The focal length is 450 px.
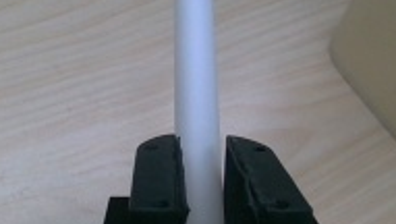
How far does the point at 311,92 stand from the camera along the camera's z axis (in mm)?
238

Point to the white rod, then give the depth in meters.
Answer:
(195, 61), 0.136 meters

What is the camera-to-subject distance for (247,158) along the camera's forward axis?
3.81 inches

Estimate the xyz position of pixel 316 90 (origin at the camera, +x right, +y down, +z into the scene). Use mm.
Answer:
(60, -11, 239)

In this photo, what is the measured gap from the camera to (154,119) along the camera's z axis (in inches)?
8.43

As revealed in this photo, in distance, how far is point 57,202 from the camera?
184mm

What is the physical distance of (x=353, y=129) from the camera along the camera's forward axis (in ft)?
0.751

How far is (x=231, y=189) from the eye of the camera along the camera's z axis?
9.8 cm

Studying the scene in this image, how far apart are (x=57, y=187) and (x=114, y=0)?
4.57 inches

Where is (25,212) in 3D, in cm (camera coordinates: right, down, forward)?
(-7.1, 4.2, 17.9)

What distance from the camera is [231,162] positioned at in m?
0.102

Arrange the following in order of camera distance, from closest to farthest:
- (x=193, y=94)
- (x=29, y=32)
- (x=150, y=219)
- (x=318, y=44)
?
(x=150, y=219)
(x=193, y=94)
(x=29, y=32)
(x=318, y=44)

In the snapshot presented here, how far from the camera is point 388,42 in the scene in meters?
0.212

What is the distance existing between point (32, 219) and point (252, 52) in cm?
14.1

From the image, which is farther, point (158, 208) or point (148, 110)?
point (148, 110)

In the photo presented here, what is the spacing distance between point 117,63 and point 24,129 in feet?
0.191

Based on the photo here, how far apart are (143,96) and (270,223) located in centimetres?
15.1

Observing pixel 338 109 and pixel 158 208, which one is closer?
pixel 158 208
